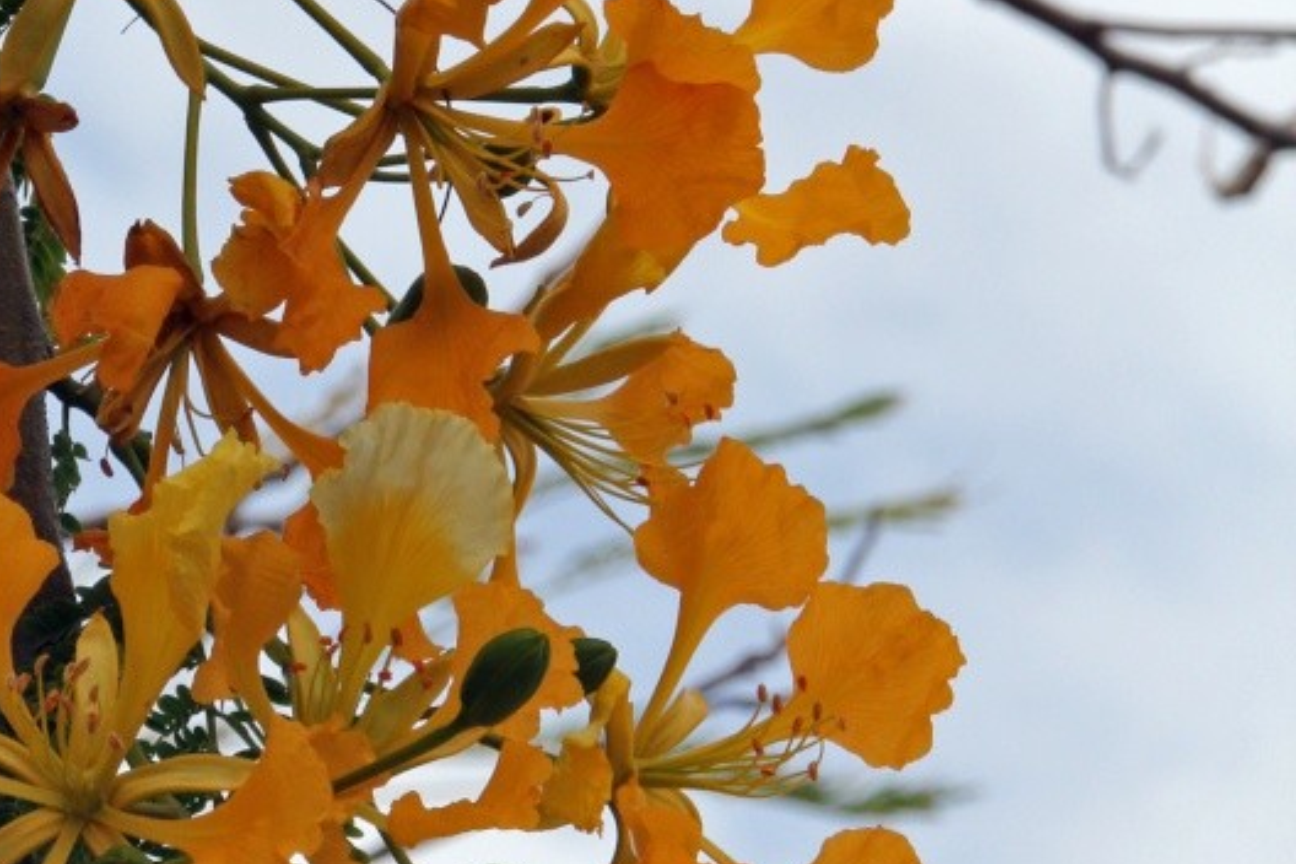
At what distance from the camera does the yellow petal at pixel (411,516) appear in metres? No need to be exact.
Maybe 0.68 m.
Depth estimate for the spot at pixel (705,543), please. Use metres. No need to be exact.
Looks like 0.75 m.
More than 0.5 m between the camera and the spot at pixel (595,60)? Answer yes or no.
yes
